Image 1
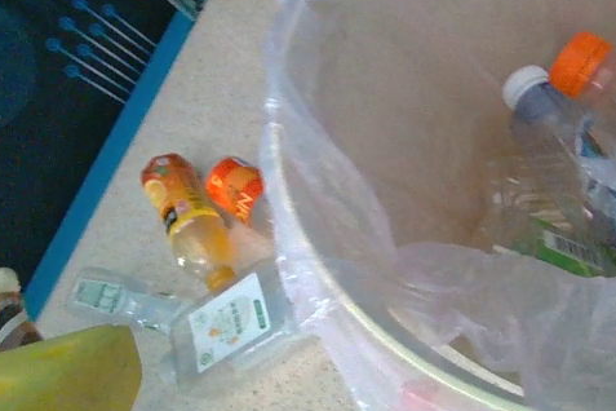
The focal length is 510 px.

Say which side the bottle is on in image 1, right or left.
Left.
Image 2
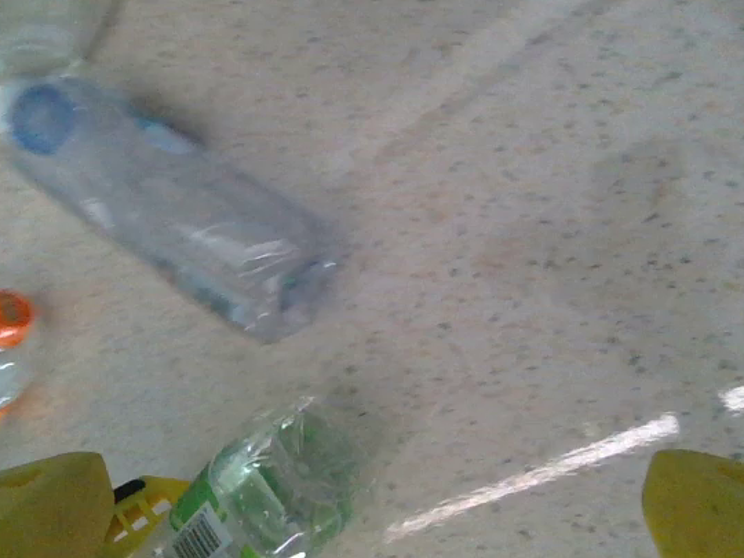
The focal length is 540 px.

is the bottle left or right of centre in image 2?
Left.
